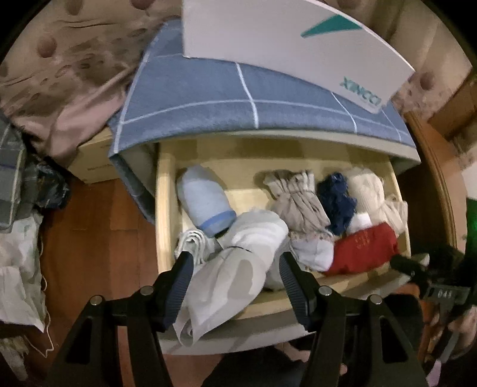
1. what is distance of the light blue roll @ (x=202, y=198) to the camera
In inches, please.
9.4 in
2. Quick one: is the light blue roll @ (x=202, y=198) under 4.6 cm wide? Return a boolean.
false
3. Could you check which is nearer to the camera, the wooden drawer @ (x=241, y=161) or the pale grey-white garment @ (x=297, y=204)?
the pale grey-white garment
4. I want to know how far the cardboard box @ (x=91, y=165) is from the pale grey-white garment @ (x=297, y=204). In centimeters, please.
62.1 cm
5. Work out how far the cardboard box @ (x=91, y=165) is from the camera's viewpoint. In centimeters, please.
46.5 cm
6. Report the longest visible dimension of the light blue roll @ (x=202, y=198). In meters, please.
0.095 m
